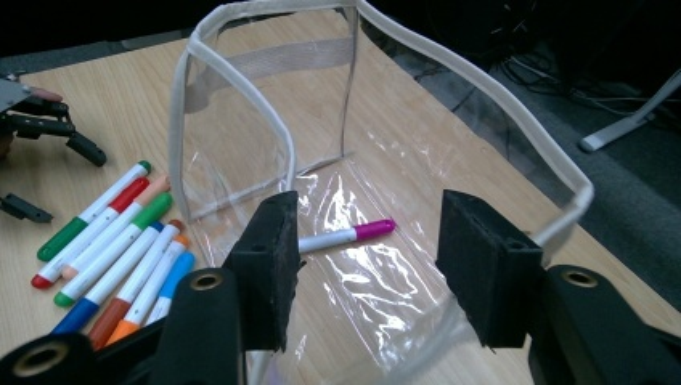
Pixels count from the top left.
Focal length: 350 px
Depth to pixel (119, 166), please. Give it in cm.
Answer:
39.8
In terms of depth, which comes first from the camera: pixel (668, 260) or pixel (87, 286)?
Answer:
pixel (87, 286)
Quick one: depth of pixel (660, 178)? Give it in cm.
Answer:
143.8
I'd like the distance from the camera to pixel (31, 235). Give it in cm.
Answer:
34.0
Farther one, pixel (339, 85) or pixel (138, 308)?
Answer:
pixel (339, 85)
